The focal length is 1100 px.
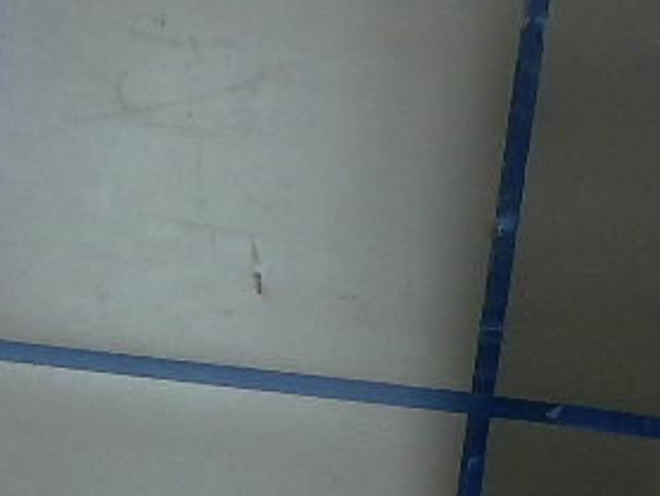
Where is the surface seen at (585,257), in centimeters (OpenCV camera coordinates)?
(10.6, 0.4, 46.1)

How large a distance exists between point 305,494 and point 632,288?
0.557 feet

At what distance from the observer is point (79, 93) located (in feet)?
1.484

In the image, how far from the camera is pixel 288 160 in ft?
1.495

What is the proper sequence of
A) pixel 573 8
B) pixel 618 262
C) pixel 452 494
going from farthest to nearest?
pixel 452 494
pixel 618 262
pixel 573 8

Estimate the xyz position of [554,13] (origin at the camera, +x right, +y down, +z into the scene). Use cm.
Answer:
(8.9, -9.4, 43.4)

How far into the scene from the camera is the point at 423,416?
48.4 cm

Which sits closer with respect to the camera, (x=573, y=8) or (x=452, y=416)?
(x=573, y=8)

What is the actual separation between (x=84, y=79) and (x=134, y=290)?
93 millimetres

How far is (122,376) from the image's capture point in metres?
0.487

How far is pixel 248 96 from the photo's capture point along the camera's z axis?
0.449 metres

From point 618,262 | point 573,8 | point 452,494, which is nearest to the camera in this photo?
point 573,8

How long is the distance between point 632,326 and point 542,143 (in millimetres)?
88

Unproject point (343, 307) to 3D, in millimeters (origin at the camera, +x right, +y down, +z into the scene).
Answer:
(6, 25, 472)

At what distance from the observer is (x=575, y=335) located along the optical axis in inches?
18.53

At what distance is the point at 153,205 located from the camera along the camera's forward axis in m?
0.464

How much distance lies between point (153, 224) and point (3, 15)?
0.106 m

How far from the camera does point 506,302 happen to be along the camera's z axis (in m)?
0.468

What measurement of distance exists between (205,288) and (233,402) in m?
0.053

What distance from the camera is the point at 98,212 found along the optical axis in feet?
1.529

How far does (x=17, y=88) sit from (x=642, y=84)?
0.256 meters

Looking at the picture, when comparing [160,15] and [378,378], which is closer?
[160,15]

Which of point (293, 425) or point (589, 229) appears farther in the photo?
point (293, 425)
